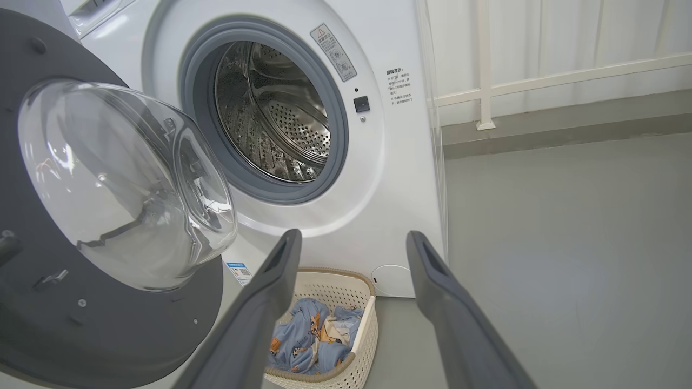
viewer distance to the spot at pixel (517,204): 79 centimeters
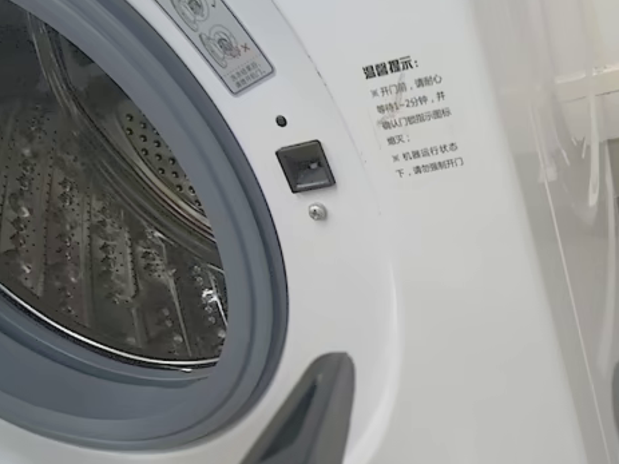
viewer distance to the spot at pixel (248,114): 29 centimeters
